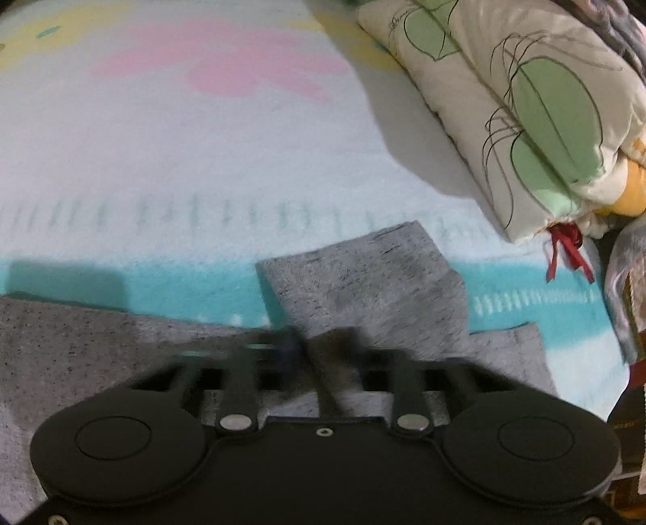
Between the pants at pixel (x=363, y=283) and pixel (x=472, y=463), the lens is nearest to pixel (x=472, y=463).
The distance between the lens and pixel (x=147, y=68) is 21.5 centimetres.
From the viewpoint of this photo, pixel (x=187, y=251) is 15.5 centimetres away.
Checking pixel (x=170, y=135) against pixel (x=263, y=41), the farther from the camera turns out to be pixel (x=263, y=41).
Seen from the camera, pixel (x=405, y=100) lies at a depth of 31.2 centimetres.
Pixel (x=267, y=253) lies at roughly 17.0 centimetres from the camera.
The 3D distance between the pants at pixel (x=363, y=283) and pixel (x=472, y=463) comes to 11.9 centimetres.
